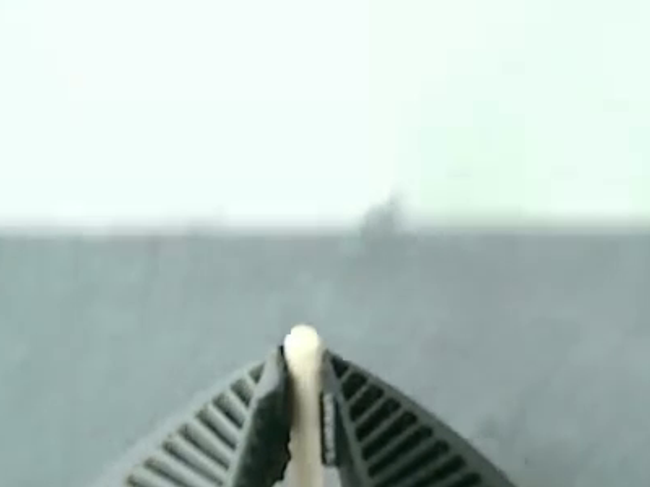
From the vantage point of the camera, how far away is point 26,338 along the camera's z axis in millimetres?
404

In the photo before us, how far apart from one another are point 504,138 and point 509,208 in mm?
63

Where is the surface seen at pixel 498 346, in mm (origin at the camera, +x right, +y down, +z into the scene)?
(101, 60, 425)

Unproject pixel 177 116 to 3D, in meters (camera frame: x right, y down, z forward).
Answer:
(-0.085, -0.073, 0.435)

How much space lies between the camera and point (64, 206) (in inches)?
18.67

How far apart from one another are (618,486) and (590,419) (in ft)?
0.126

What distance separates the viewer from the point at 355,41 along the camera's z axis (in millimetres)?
390

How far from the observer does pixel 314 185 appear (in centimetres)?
47.7

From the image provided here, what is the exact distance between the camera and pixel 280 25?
15.09 inches

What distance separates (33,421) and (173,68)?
0.197m

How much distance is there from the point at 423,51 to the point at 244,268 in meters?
0.161

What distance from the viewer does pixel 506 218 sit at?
0.491m

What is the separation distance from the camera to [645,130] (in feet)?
1.415

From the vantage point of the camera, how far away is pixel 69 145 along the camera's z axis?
0.454m

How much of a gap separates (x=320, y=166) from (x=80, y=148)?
146 millimetres

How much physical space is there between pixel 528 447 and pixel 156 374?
20.1cm

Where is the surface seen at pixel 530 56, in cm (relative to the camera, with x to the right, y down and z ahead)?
(10.9, -10.0, 39.4)

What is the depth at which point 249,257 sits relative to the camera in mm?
448
